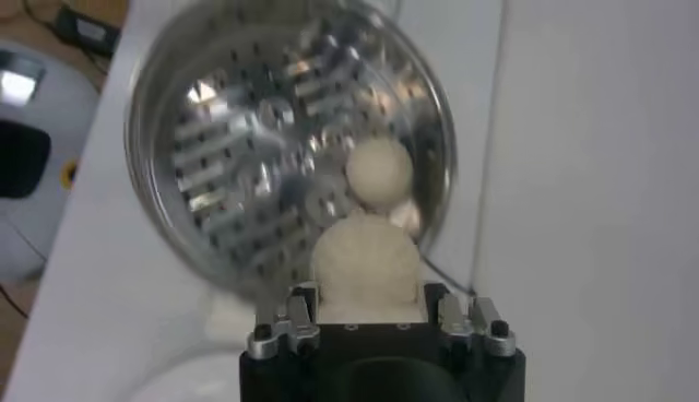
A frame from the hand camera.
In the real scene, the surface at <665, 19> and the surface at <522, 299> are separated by 688 millimeters, point to point.
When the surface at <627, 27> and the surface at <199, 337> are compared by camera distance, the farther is the surface at <627, 27>.
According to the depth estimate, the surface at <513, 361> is 144 millimeters from the camera.
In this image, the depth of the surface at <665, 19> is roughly 759 millimeters.
